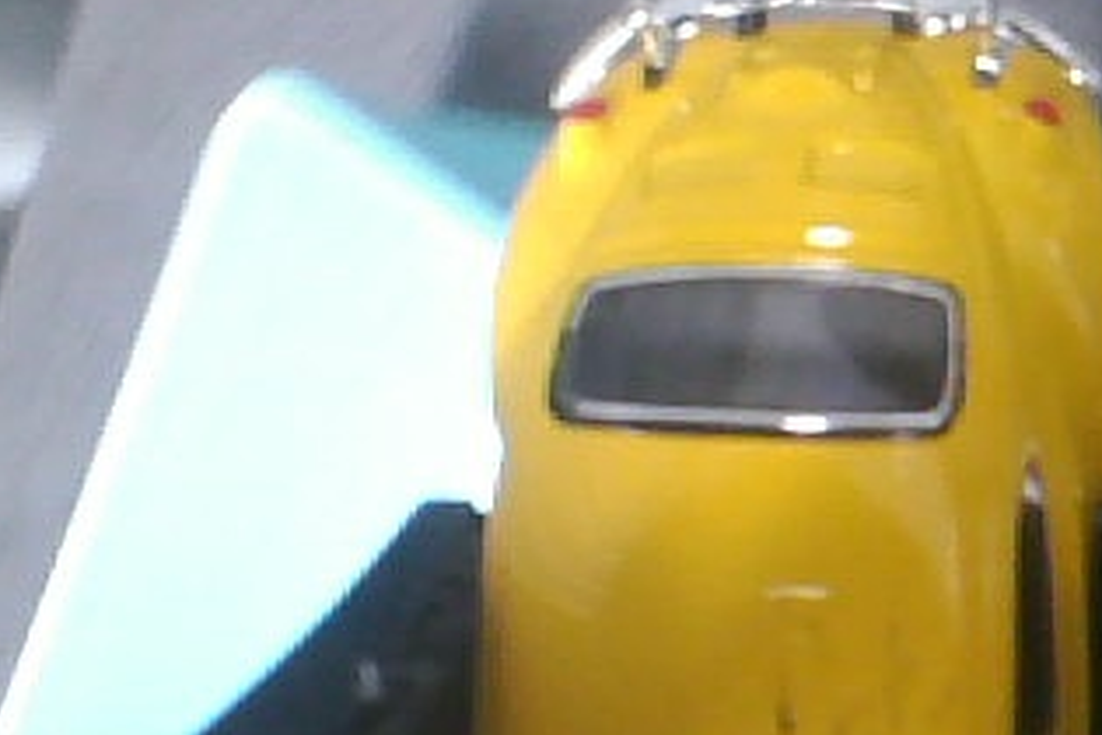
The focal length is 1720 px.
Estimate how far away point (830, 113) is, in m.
0.114
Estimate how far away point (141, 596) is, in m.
0.326
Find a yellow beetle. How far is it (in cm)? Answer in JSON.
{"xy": [816, 327], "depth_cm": 10.3}
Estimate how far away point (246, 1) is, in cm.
44.2
